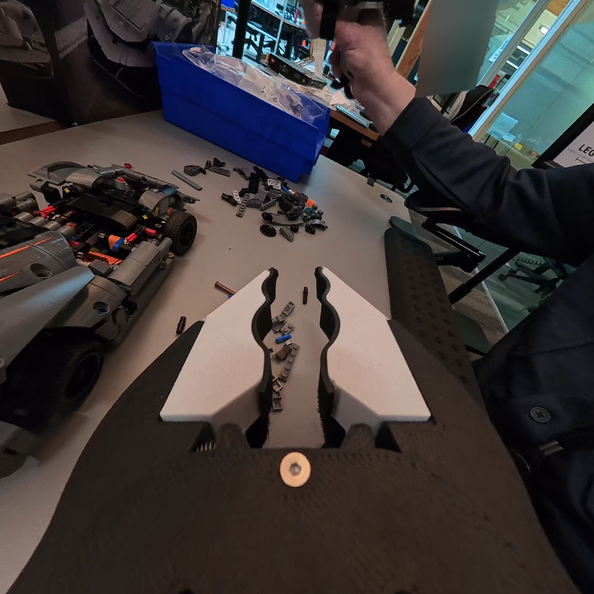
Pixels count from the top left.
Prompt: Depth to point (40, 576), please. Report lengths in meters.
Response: 0.040 meters.

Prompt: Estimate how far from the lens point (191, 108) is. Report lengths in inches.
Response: 16.9 inches.

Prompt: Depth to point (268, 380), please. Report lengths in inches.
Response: 2.9 inches.

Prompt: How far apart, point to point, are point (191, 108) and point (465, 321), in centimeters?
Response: 69.1 centimeters.

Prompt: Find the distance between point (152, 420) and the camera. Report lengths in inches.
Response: 2.4 inches.

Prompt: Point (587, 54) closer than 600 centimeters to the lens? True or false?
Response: True.

